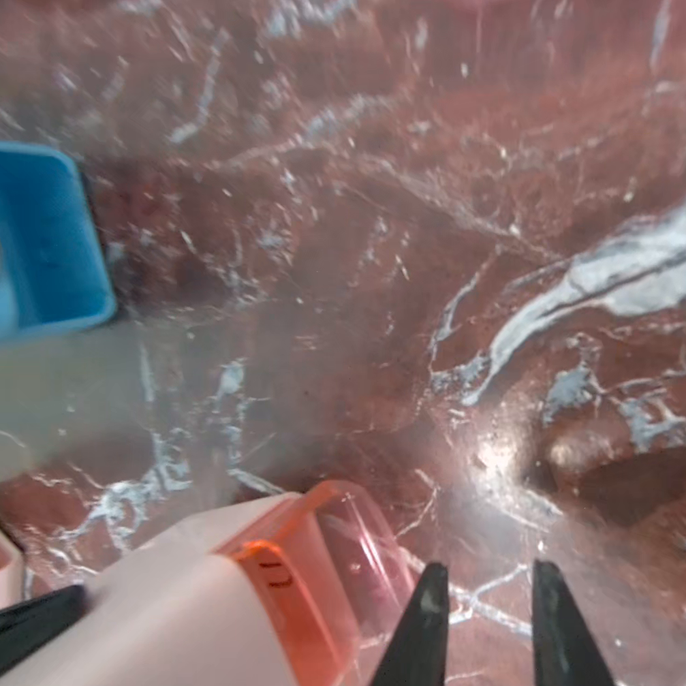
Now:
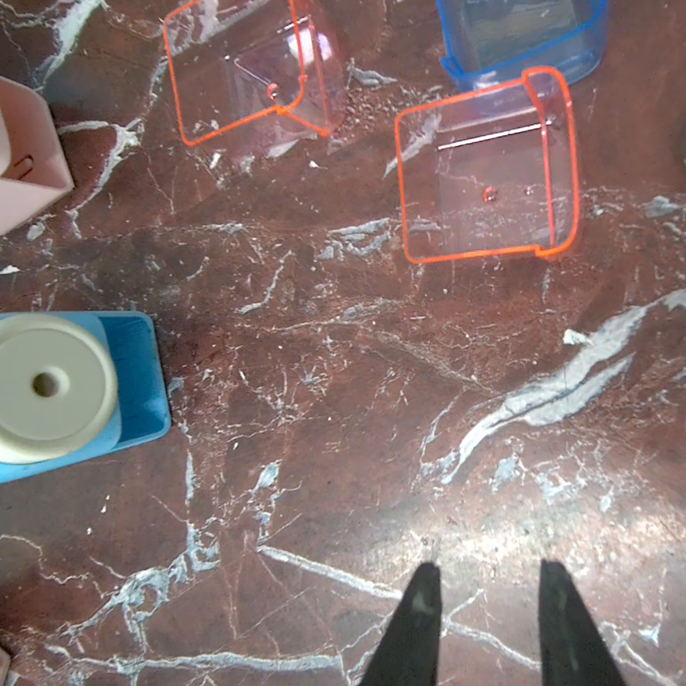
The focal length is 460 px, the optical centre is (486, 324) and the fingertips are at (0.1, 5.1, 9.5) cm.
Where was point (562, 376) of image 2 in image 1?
[683, 221]
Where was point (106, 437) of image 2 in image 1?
out of view
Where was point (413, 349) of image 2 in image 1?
[414, 183]
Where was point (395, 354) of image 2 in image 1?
[386, 194]
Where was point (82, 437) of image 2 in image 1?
out of view
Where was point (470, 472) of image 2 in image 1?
[507, 390]
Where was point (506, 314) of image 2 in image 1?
[576, 104]
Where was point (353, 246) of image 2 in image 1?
[313, 7]
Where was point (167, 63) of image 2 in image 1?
out of view
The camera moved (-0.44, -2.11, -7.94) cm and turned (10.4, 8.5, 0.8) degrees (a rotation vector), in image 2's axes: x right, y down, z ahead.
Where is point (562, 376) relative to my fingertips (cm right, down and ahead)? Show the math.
In image 1: (683, 221)
Lens distortion: small, but non-square pixels can throw off triangulation
Depth by eye ~ 17.8 cm
Right of the camera = (x - centre x) * depth / focal length = (562 - 486) * 17.8 / 460 = 2.9 cm
Down from the camera = (y - centre y) * depth / focal length = (376 - 324) * 17.8 / 460 = 2.0 cm
From the fingertips = (right, down, depth) - fingertips = (2.9, 2.0, 17.8) - (0.1, 5.1, 9.5) = (2.8, -3.1, 8.3) cm
Between the fingers? no
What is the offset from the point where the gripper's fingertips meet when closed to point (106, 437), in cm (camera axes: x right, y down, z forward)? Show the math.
In image 1: out of view, so can't triangulate
Depth by eye ~ 18.4 cm
Right of the camera ~ -15.2 cm
Down from the camera ~ 4.2 cm
From the fingertips = (right, down, depth) - fingertips = (-15.2, 4.2, 18.4) - (0.1, 5.1, 9.5) = (-15.3, -0.9, 8.9) cm
Between the fingers? no
